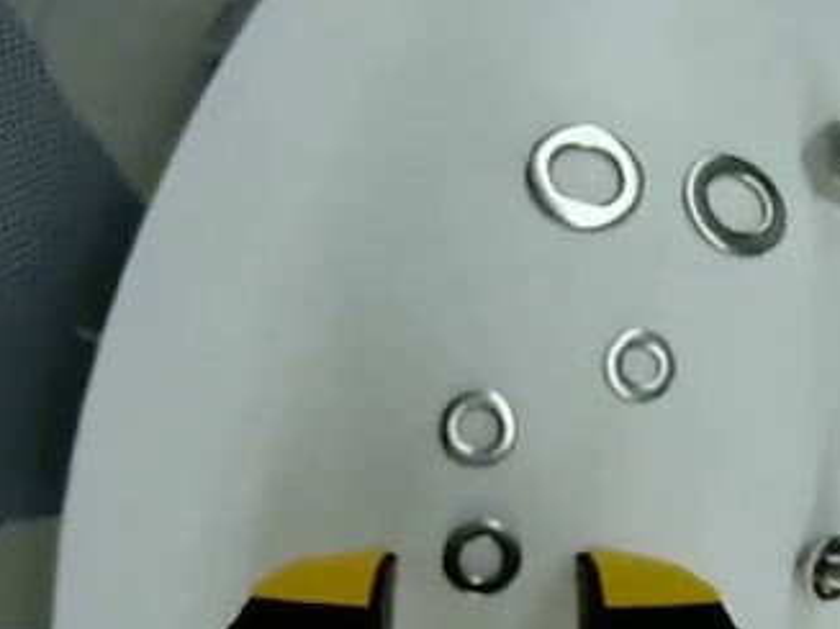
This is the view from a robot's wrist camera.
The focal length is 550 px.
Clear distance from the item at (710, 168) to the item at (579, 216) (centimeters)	1.3 cm
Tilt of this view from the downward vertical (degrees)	19 degrees
